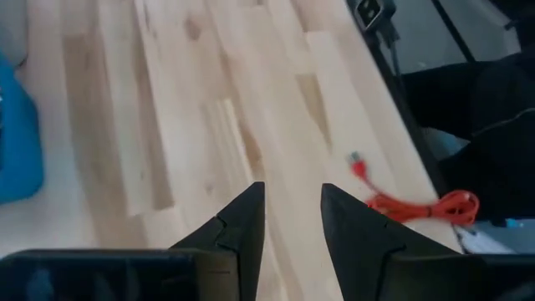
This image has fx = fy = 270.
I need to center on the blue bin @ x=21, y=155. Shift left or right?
left

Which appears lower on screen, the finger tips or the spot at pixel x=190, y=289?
the spot at pixel x=190, y=289

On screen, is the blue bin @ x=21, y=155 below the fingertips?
no

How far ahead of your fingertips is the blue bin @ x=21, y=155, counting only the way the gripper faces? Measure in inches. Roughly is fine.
5 inches

